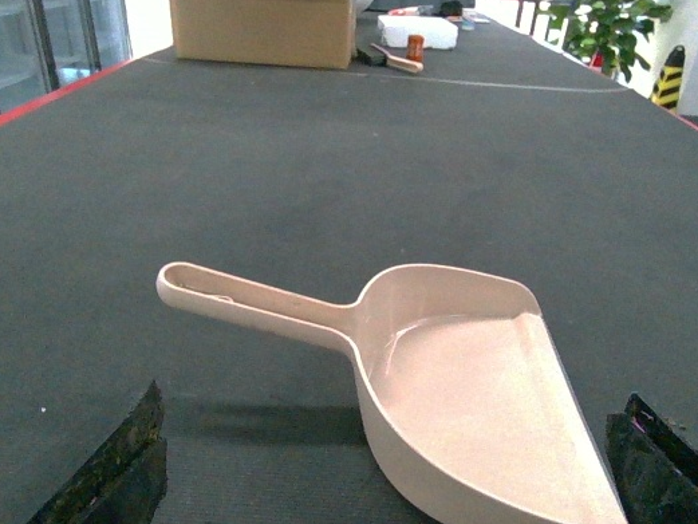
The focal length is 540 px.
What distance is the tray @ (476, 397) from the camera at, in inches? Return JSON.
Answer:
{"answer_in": 15.1}
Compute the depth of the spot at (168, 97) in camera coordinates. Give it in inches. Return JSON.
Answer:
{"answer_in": 43.7}
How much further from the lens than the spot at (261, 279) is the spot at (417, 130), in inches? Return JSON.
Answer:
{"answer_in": 19.0}
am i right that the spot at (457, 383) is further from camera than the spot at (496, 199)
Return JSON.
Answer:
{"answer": false}
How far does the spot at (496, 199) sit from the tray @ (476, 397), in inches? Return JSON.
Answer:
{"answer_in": 15.9}
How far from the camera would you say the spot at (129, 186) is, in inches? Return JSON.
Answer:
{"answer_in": 27.9}
